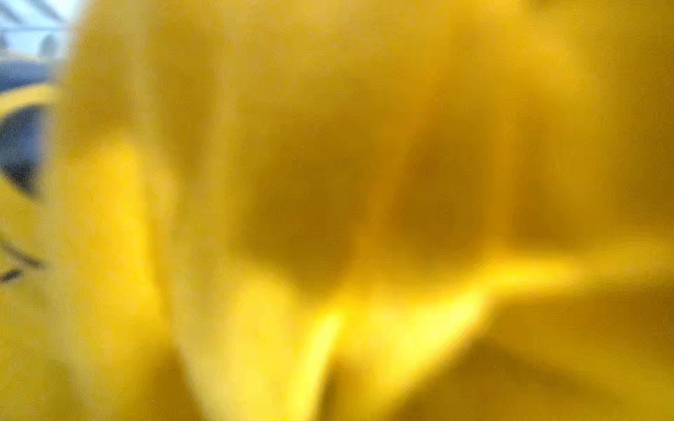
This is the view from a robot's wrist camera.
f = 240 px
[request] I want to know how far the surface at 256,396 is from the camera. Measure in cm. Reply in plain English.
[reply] Relative to the camera, the surface at 256,396 sits at a depth of 6.5 cm.
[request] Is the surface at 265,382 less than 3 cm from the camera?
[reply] no
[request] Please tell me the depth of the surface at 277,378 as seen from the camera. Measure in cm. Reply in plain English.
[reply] Looking through the camera, the surface at 277,378 is about 6.5 cm away.
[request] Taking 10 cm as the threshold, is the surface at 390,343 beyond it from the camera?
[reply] no
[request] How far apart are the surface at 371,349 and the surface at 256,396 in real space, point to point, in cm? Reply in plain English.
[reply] The surface at 371,349 and the surface at 256,396 sit about 3.4 cm from each other.
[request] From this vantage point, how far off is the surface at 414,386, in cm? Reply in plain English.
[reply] The range from the camera to the surface at 414,386 is 6.2 cm.
